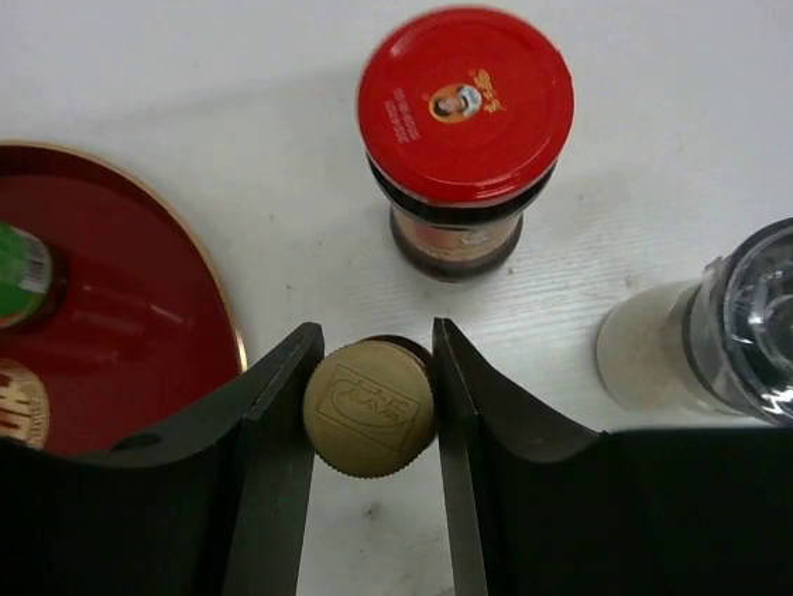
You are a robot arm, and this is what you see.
(1) Estimate the true distance between the gold-capped bottle at <368, 407> and the red-lidded jar at <464, 130>.
a: 16.4 cm
b: 9.2 cm
Solution: b
(2) What's the gold-capped bottle at <368, 407>'s width?
a: 1.5 cm
b: 2.6 cm
c: 0.8 cm
d: 0.5 cm
Solution: b
(3) How far does the camera sit from the gold-capped bottle at <368, 407>?
a: 2.1 cm
b: 10.8 cm
c: 6.3 cm
d: 3.7 cm
Solution: b
(4) Tell me the distance from the viewpoint to the red-lidded jar at <464, 130>.
a: 16.6 cm
b: 2.6 cm
c: 4.8 cm
d: 8.9 cm
Solution: a
